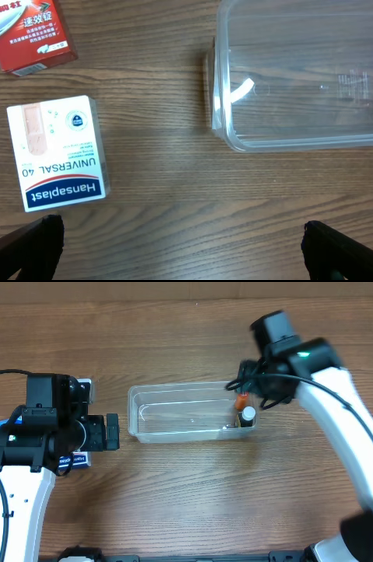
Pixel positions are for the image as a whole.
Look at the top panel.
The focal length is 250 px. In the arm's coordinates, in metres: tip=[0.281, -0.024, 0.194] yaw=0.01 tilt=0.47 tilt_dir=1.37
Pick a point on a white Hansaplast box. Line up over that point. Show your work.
White Hansaplast box: at (57, 163)
Where the gripper would land: (161, 169)
Error right in the image ≈ -0.107 m
Error up in the image ≈ 0.009 m
Image right, in the arm's axes = (cos(yaw), sin(yaw)) = (cos(0.01), sin(0.01)) = (1.000, 0.010)
Image up, in the arm's axes = (-sin(yaw), cos(yaw)) = (-0.010, 1.000)
Move = error right * image right + error up * image up = -0.107 * (1.000, 0.010) + 0.009 * (-0.010, 1.000) = (-0.107, 0.008) m
Target = tip + move = (0.281, -0.024) + (-0.107, 0.008) = (0.174, -0.016) m
Length of the move = sqrt((-0.107)^2 + 0.008^2) = 0.107 m
Lined up before moving (within 0.02 m)? 0.107 >= 0.02, so no
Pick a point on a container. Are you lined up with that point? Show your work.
Container: at (305, 85)
Where the gripper would land: (161, 169)
Error right in the image ≈ 0.178 m
Error up in the image ≈ 0.106 m
Image right, in the arm's axes = (cos(yaw), sin(yaw)) = (cos(0.01), sin(0.01)) = (1.000, 0.010)
Image up, in the arm's axes = (-sin(yaw), cos(yaw)) = (-0.010, 1.000)
Move = error right * image right + error up * image up = 0.178 * (1.000, 0.010) + 0.106 * (-0.010, 1.000) = (0.177, 0.108) m
Target = tip + move = (0.281, -0.024) + (0.177, 0.108) = (0.458, 0.084) m
Length of the move = sqrt(0.177^2 + 0.108^2) = 0.207 m
Lined up (within 0.02 m)? 0.207 >= 0.02, so no
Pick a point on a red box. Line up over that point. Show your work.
Red box: at (25, 35)
Where the gripper would land: (161, 169)
Error right in the image ≈ -0.142 m
Error up in the image ≈ 0.139 m
Image right, in the arm's axes = (cos(yaw), sin(yaw)) = (cos(0.01), sin(0.01)) = (1.000, 0.010)
Image up, in the arm's axes = (-sin(yaw), cos(yaw)) = (-0.010, 1.000)
Move = error right * image right + error up * image up = -0.142 * (1.000, 0.010) + 0.139 * (-0.010, 1.000) = (-0.143, 0.138) m
Target = tip + move = (0.281, -0.024) + (-0.143, 0.138) = (0.138, 0.114) m
Length of the move = sqrt((-0.143)^2 + 0.138^2) = 0.199 m
Lined up before moving (within 0.02 m)? 0.199 >= 0.02, so no
